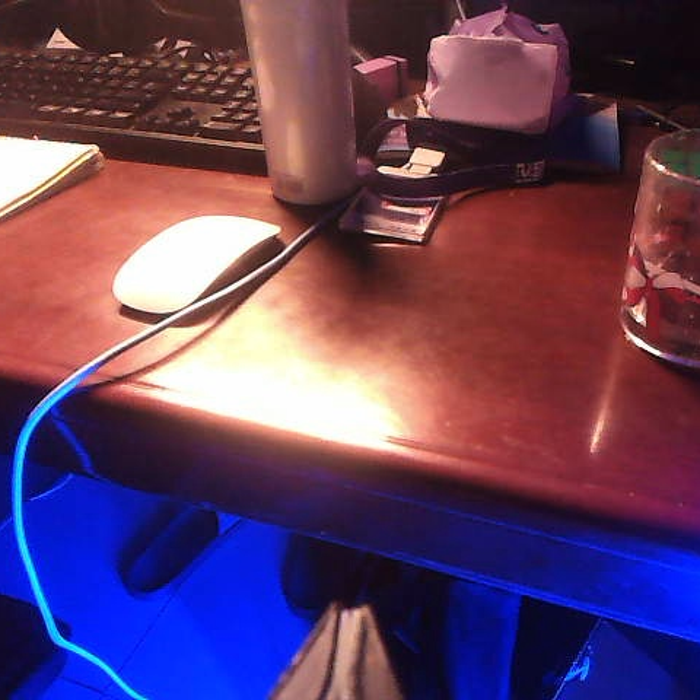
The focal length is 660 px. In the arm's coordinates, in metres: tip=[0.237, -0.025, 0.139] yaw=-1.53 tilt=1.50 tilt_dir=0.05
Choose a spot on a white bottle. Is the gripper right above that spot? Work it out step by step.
White bottle: at (299, 94)
Where the gripper would land: below the picture
Gap right in the picture ≈ -0.071 m
Gap up in the picture ≈ 0.391 m
Picture right, in the arm's axes = (cos(yaw), sin(yaw)) = (cos(-1.53), sin(-1.53)) = (0.041, -0.999)
Picture up, in the arm's axes = (-sin(yaw), cos(yaw)) = (0.999, 0.041)
Move = gap right × picture right + gap up × picture up = -0.071 × (0.041, -0.999) + 0.391 × (0.999, 0.041) = (0.388, 0.087) m
Goal = tip + move = (0.237, -0.025) + (0.388, 0.087) = (0.625, 0.062) m
Length of the move = √(0.388² + 0.087²) = 0.398 m
Lined up (within 0.02 m)? 0.398 ≥ 0.02, so no
